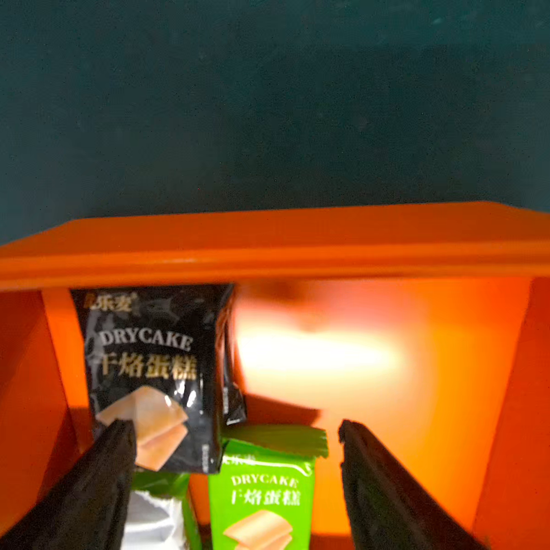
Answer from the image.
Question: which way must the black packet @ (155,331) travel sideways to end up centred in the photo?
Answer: right

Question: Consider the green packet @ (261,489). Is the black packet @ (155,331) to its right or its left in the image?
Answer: left

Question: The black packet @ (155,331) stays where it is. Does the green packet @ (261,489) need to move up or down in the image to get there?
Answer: up

